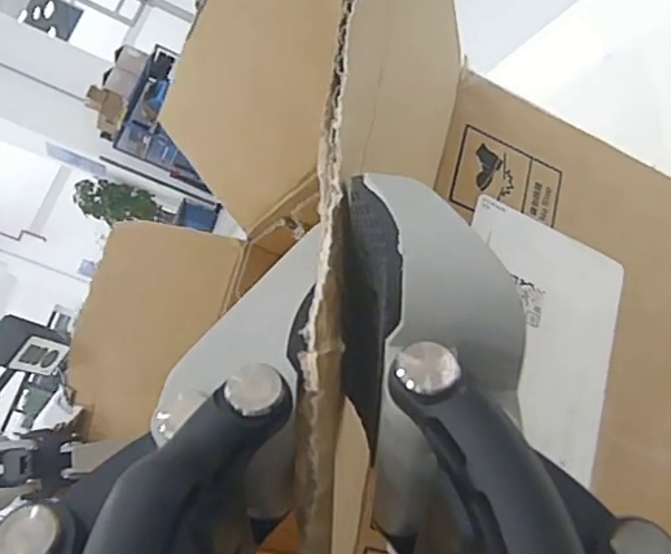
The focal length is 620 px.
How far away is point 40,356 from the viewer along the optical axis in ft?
1.709

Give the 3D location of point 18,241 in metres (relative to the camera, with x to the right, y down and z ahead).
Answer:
(-3.226, -0.337, 6.316)

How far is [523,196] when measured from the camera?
0.221 metres

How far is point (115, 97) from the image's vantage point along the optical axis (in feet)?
15.153

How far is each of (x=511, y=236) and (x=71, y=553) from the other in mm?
175

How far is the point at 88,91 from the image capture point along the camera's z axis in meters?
4.703

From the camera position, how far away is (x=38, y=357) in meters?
0.521

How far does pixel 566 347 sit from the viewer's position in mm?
218

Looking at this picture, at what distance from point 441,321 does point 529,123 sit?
0.159 metres

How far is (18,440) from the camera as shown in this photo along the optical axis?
458 millimetres

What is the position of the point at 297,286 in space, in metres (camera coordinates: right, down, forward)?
(-0.007, 0.002, 0.108)

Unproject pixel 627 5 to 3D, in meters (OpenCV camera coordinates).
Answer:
(0.212, -0.196, 0.432)

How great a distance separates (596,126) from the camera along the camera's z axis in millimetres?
424

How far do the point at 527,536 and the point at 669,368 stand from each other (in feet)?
0.671

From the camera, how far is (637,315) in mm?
235
